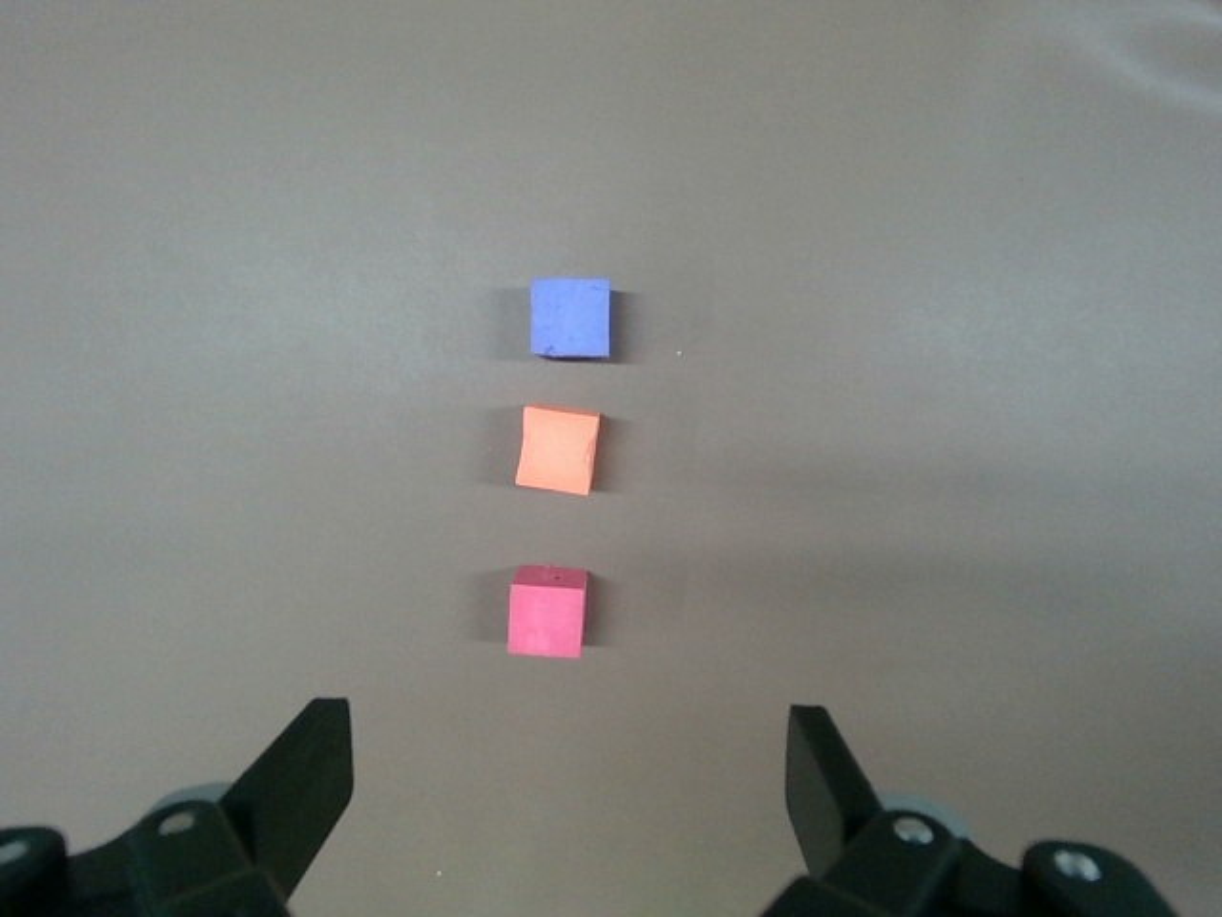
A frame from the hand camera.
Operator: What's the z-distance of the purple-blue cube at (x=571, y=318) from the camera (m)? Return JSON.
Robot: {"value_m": 0.575}
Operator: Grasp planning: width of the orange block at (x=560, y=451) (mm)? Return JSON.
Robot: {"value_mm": 61}
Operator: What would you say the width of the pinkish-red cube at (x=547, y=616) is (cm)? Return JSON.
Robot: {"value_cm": 6.2}
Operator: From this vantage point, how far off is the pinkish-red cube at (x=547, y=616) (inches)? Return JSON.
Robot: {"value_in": 23.8}
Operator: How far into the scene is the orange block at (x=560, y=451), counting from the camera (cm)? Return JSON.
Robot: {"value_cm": 59.7}
